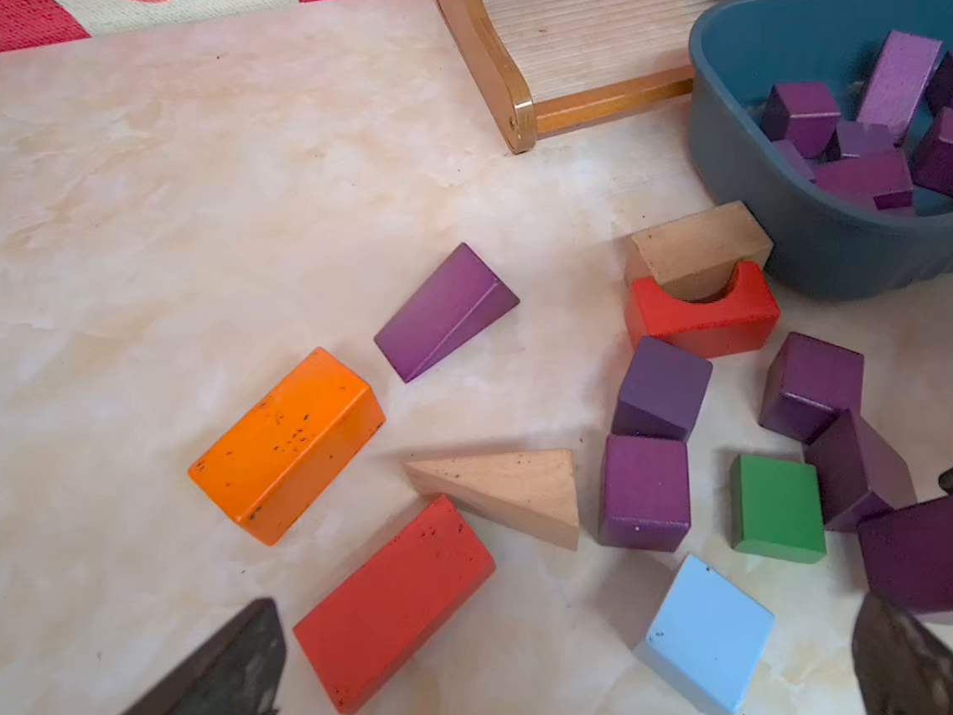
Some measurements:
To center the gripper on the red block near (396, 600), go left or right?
It's left for the red block near (396, 600).

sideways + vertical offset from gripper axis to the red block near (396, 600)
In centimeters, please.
The sideways and vertical offset from the gripper's axis to the red block near (396, 600) is 5.4 cm left and 7.7 cm down.

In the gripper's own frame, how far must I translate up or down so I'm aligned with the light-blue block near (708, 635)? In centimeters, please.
The gripper should go 7.1 cm down.

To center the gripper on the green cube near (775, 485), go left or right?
It's right for the green cube near (775, 485).

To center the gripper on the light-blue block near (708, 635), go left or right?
It's right for the light-blue block near (708, 635).

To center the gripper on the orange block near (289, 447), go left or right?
It's left for the orange block near (289, 447).

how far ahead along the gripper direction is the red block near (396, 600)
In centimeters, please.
Close to 6.1 cm.

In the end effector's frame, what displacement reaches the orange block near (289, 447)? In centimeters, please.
The gripper should go 9.6 cm left, 4.5 cm down and 9.3 cm forward.

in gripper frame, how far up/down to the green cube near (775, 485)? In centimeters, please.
In gripper coordinates, the vertical correction needed to align with the green cube near (775, 485) is 6.3 cm down.

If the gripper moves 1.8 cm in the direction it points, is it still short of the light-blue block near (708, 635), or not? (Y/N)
Y

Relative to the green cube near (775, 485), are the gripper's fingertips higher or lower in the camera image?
The gripper's fingertips are lower in the camera image.

